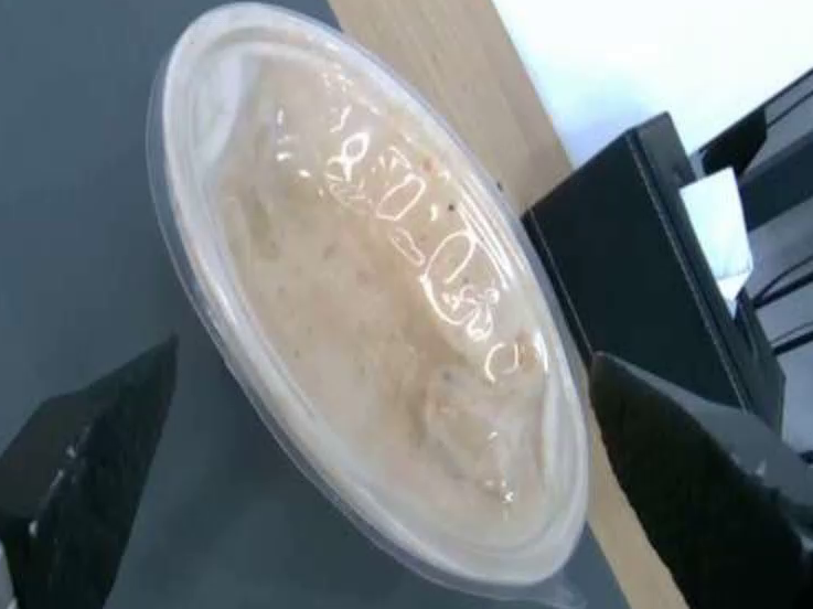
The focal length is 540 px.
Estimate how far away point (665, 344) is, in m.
0.384
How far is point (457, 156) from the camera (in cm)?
24.8
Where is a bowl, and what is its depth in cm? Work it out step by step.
Pixel: (374, 306)
Endpoints: (194, 21), (578, 605)
Span in pixels = sqrt((578 - 194)^2 + (605 - 21)^2) = 699 px
Actual span ≈ 31.3 cm
Depth = focal length * actual span / span in pixels = 540 * 31.3 / 699 = 24.2 cm
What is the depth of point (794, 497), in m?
0.079
